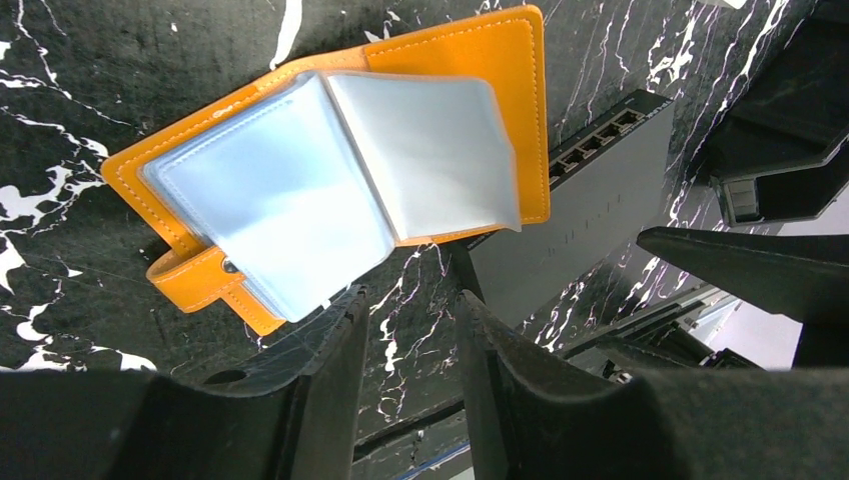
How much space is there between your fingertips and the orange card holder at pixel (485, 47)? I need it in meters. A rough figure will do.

0.09 m

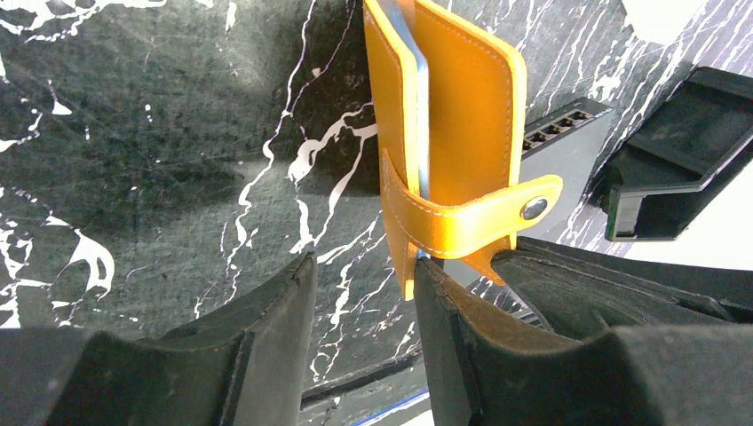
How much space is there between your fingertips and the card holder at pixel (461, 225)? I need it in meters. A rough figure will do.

0.05 m

